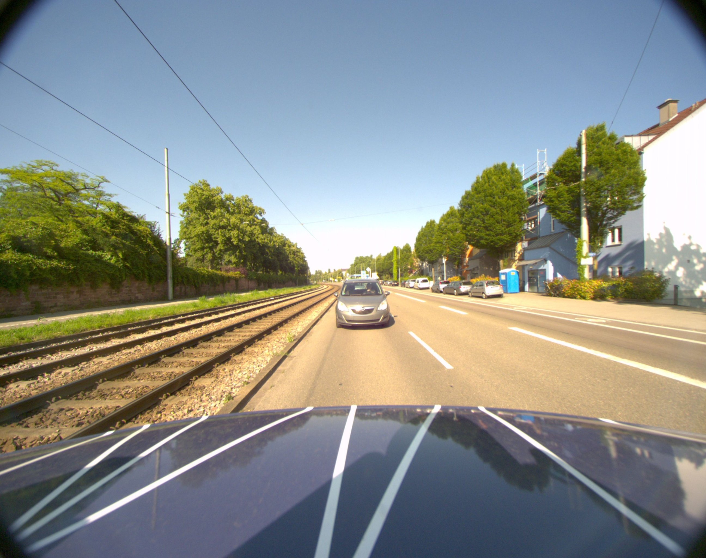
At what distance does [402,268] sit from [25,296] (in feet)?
204

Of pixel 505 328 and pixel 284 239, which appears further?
pixel 284 239

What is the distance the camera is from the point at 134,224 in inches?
672

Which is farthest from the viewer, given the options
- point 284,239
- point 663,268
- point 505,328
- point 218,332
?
point 284,239

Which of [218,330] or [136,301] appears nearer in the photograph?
[218,330]

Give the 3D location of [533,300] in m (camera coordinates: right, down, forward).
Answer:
(12.68, 1.30, 17.57)

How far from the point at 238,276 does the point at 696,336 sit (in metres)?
35.3

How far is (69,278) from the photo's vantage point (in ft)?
40.1

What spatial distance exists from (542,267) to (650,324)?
13.3 m

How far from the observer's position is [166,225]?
1879cm

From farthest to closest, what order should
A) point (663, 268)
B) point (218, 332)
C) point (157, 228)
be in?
point (157, 228)
point (663, 268)
point (218, 332)

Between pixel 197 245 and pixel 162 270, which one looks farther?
pixel 197 245

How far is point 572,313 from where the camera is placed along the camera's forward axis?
11851mm

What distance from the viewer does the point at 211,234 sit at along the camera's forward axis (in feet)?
112

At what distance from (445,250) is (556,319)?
27.5 m

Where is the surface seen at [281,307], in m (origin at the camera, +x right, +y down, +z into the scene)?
(-4.88, 1.71, 16.54)

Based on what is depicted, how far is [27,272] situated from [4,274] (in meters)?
0.66

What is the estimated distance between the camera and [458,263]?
37.5 metres

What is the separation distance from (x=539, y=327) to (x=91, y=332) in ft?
47.1

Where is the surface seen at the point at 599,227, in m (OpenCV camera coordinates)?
(15.56, -3.45, 15.77)

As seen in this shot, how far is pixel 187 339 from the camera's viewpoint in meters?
7.82

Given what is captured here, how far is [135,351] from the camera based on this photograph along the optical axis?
21.1 ft

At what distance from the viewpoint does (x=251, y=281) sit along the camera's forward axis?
3724cm
